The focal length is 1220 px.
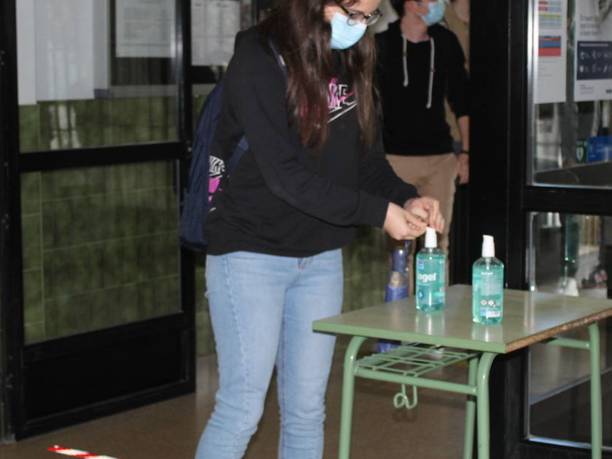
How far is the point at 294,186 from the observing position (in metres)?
2.62

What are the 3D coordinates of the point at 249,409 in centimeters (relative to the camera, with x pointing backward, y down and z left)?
(-285, 42, 13)

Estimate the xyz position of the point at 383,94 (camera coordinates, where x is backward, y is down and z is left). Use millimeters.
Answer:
(-5035, -560, -322)

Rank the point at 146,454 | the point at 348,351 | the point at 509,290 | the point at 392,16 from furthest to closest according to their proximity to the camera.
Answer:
the point at 392,16
the point at 146,454
the point at 509,290
the point at 348,351

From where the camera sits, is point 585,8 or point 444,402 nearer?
point 585,8

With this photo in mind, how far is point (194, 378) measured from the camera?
490 centimetres

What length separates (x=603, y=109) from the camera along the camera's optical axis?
3.05 meters

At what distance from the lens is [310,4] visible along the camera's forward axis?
268 cm

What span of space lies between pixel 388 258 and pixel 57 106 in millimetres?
2173

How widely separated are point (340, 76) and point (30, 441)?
82.6 inches

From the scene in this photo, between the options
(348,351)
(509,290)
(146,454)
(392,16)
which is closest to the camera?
(348,351)

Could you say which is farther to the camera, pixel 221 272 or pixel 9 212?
pixel 9 212

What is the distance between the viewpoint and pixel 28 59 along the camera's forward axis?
4.32 metres

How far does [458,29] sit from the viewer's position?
5497mm

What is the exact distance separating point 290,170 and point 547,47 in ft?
2.87

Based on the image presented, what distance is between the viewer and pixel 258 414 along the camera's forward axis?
288 cm

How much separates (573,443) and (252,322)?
970 millimetres

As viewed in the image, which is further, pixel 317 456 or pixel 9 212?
pixel 9 212

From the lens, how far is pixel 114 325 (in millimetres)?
4659

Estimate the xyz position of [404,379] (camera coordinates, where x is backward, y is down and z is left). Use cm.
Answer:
(-240, 30, -19)

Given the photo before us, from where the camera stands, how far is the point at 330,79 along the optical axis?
2.75 metres

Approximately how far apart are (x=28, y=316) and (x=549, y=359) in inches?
78.6

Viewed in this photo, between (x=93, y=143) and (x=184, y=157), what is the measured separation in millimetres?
423
